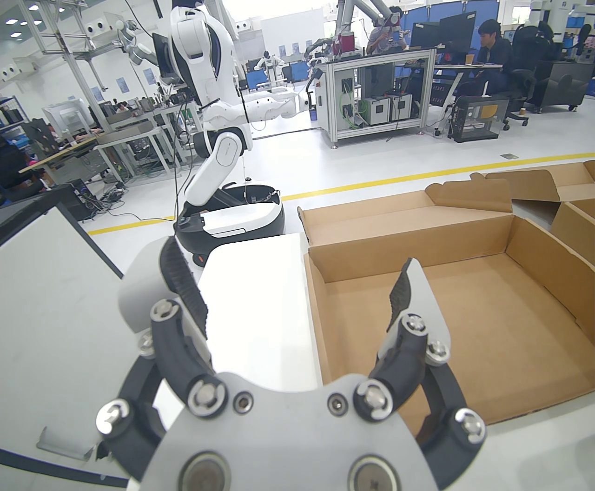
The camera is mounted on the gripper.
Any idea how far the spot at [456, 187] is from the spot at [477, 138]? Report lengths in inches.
112.2
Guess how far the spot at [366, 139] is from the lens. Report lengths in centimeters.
283.5
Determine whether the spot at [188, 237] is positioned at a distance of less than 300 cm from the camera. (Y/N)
Y.
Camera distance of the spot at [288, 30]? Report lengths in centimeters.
404.7
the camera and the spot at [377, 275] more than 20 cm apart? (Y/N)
Y.
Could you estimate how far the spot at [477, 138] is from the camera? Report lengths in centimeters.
236.0
